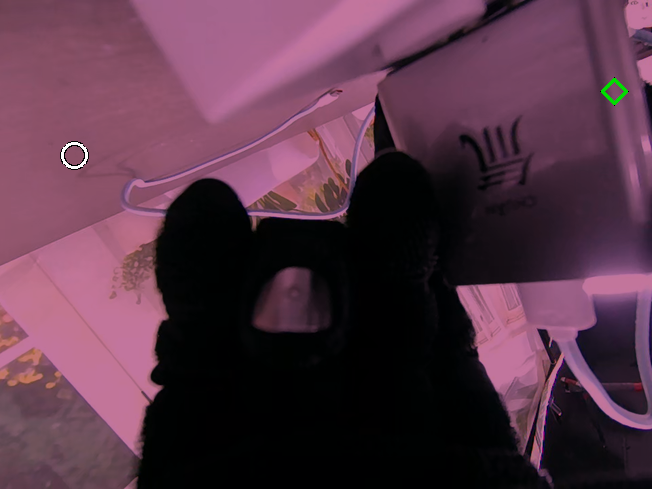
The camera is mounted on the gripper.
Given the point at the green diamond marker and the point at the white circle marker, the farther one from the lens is the point at the white circle marker.
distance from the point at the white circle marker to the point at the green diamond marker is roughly 169 millimeters
